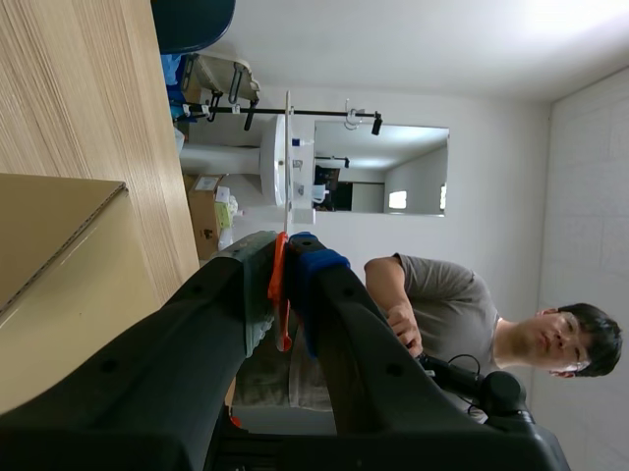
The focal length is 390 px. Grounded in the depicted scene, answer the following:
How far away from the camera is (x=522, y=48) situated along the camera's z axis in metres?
1.745

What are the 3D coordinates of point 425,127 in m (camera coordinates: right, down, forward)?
(0.659, -0.670, 2.414)

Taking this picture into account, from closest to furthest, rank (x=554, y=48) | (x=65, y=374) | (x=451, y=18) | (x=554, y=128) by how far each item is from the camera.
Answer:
1. (x=65, y=374)
2. (x=451, y=18)
3. (x=554, y=48)
4. (x=554, y=128)

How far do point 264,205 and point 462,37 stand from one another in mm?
1386

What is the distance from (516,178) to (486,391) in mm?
1901

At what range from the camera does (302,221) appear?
2243 millimetres

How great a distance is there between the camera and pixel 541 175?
242.1 cm

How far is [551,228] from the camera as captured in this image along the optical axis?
2.355 meters

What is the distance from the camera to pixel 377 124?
1.752 meters

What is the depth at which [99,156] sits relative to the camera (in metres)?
0.327

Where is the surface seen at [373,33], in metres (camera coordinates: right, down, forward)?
(0.239, -0.890, 1.700)

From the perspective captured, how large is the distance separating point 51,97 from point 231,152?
208.3 centimetres

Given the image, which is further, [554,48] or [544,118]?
[544,118]

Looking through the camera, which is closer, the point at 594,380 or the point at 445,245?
the point at 594,380

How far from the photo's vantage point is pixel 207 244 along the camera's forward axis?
221.2 cm

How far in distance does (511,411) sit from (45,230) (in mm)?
1020

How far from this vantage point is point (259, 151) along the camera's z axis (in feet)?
7.312

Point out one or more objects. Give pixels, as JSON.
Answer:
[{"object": "white paddle", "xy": [287, 147]}]
